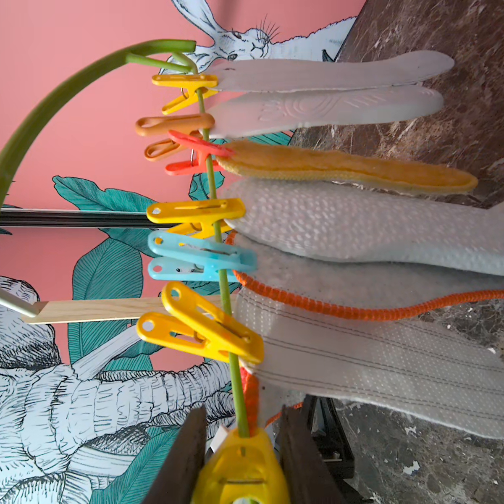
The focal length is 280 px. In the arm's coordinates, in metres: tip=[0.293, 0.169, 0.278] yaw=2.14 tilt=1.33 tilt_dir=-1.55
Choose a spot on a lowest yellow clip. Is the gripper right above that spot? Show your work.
Lowest yellow clip: pixel (219, 337)
Spot straight below the gripper: (241, 420)
Gap right in the picture ≈ -0.020 m
Gap up in the picture ≈ 0.023 m
Picture right, in the arm's axes = (cos(yaw), sin(yaw)) = (cos(2.14), sin(2.14)) = (-0.539, 0.842)
Picture up, in the arm's axes = (-sin(yaw), cos(yaw)) = (-0.842, -0.539)
Move = gap right · picture right + gap up · picture up = -0.020 · (-0.539, 0.842) + 0.023 · (-0.842, -0.539) = (-0.009, -0.029) m
New position = tip + move = (0.293, 0.169) + (-0.009, -0.029) = (0.284, 0.140) m
Distance to move = √((-0.009)² + (-0.029)²) = 0.030 m
Lined up (within 0.02 m)? 0.030 ≥ 0.02, so no
